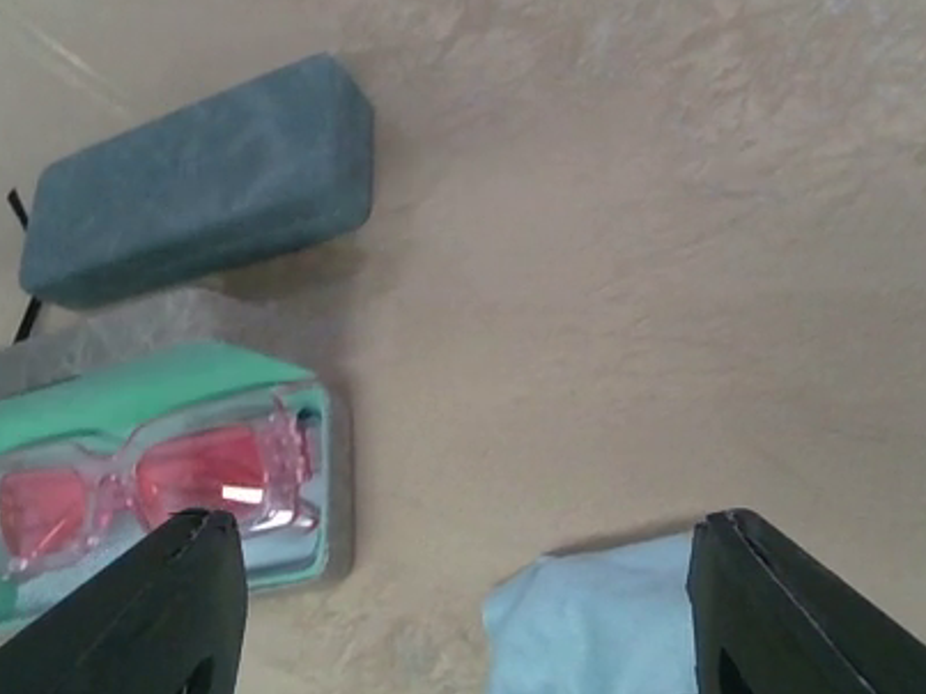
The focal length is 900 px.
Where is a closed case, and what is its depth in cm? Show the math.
Location: (198, 180)
Endpoints: (166, 115), (224, 270)
Size in the image = sqrt((224 - 166)^2 + (270 - 115)^2) = 165 px
Physical size: about 7.1 cm
Distance from the camera = focal length * physical size / size in the image = 900 * 7.1 / 165 = 38.7 cm
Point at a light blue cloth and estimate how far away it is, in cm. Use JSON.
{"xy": [591, 669], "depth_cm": 22.8}
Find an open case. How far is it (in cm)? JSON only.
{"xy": [279, 548], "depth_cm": 29.9}
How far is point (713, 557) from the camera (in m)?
0.091
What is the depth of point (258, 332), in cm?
27.5
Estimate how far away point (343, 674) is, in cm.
27.5
